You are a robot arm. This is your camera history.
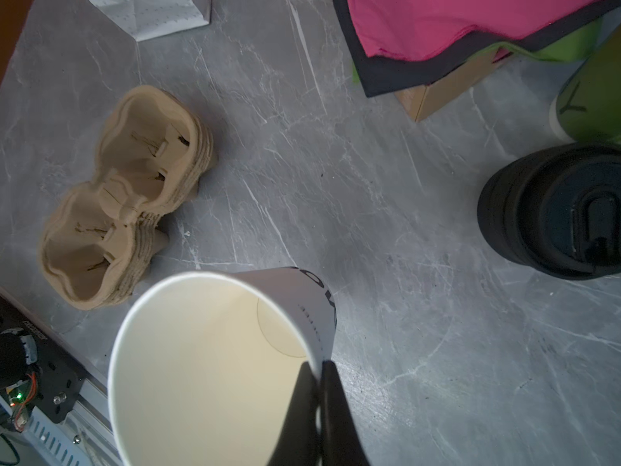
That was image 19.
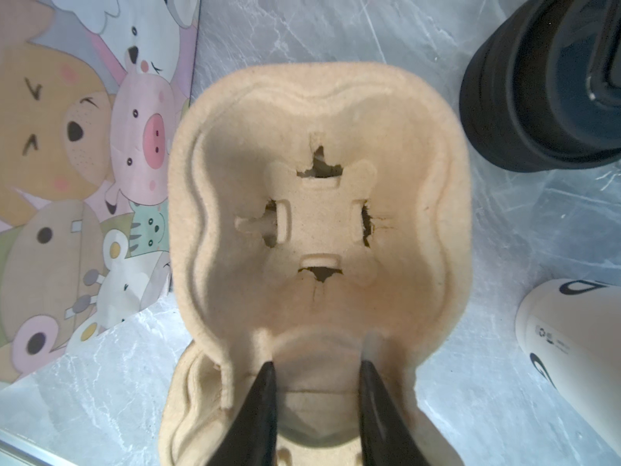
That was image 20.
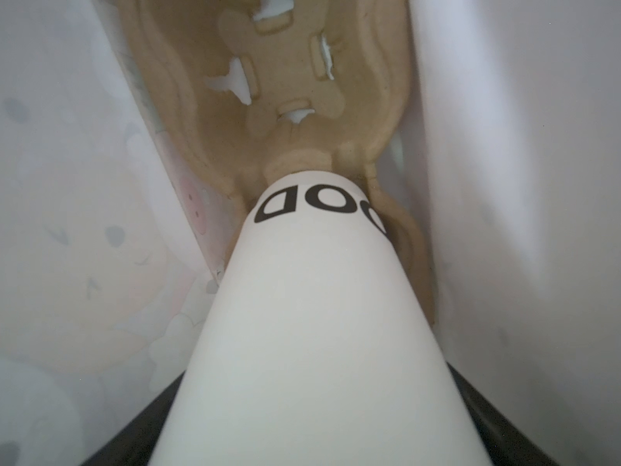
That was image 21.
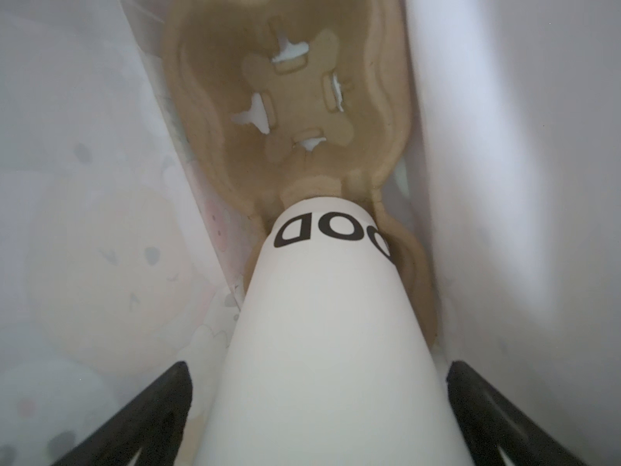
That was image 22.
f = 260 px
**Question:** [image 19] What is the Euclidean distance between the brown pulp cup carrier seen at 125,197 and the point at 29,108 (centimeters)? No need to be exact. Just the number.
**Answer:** 30

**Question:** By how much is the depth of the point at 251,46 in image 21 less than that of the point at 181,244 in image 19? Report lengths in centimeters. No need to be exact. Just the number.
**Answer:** 20

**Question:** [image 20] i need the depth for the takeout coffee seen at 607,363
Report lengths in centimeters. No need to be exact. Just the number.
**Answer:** 11

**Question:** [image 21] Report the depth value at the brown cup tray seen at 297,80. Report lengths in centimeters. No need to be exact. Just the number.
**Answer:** 12

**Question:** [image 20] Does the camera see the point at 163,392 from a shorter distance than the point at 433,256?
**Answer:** no

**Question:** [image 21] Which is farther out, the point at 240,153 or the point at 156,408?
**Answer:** point at 240,153

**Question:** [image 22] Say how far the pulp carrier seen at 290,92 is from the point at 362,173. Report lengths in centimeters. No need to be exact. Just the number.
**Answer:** 6

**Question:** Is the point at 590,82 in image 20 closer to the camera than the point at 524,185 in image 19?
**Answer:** yes

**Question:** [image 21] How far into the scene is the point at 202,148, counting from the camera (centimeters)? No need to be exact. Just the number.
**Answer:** 11

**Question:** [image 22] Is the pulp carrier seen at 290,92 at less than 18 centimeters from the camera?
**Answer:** yes

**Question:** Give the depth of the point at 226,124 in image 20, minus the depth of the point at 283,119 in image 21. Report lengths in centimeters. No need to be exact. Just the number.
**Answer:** -3

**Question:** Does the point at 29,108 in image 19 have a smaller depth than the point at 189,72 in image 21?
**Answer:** no

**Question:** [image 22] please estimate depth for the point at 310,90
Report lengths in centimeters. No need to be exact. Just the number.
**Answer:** 13

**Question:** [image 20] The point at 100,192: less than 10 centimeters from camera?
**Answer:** no

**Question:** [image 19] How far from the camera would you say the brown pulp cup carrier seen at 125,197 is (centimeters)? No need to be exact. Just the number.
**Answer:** 26

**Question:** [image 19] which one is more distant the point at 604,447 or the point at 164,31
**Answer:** point at 164,31

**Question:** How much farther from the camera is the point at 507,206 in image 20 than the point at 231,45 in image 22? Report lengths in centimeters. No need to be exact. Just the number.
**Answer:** 5

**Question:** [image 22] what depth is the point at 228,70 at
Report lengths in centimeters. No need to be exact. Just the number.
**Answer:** 13

